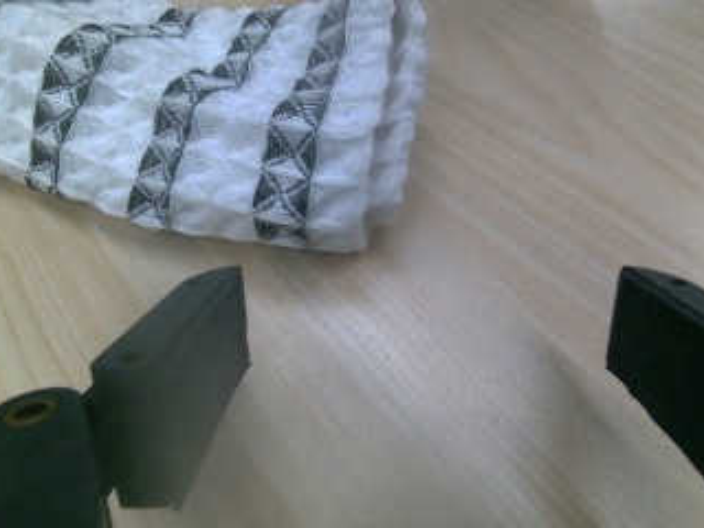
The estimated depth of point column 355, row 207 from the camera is four inches.
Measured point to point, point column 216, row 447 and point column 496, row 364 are three inches apart.
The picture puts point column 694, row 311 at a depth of three inches.
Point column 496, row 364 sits four inches from the camera.
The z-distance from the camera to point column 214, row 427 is three inches.
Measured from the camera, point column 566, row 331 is five inches away.
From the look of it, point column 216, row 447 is four inches from the camera.
